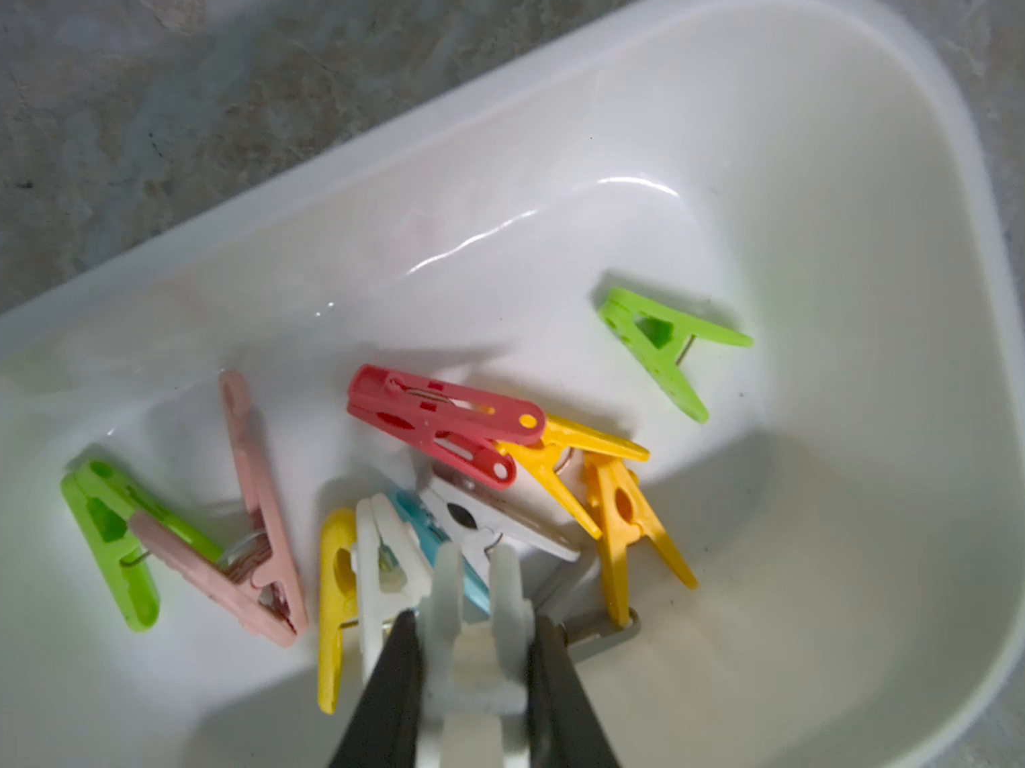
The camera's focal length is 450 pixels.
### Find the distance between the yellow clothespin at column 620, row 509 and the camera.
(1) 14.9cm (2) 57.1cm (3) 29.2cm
(1) 14.9cm

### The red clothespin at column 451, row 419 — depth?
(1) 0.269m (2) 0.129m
(2) 0.129m

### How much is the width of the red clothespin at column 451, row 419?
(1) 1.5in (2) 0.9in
(2) 0.9in

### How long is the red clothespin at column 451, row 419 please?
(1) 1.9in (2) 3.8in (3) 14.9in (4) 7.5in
(1) 1.9in

